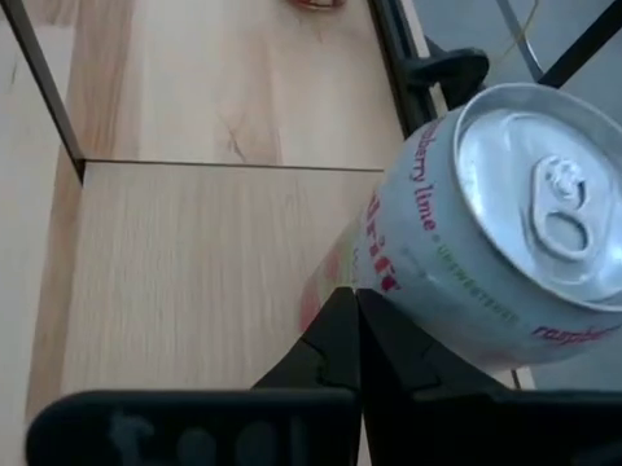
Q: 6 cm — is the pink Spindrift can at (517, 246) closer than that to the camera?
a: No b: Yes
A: a
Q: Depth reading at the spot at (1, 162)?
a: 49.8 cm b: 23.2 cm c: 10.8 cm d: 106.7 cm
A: b
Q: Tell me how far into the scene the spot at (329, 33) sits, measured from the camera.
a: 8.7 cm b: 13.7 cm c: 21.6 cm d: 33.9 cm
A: d
